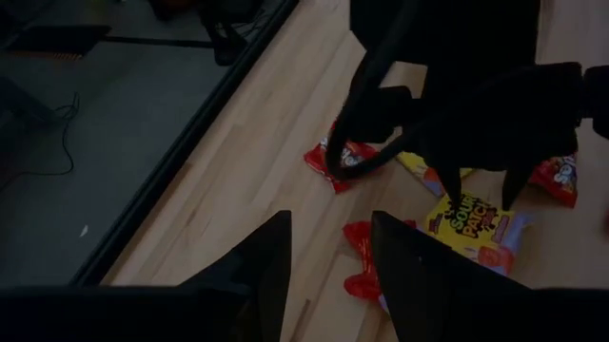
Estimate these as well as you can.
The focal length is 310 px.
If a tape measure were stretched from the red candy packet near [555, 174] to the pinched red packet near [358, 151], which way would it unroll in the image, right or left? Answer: Left
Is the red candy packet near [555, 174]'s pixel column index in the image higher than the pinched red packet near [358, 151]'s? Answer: Yes
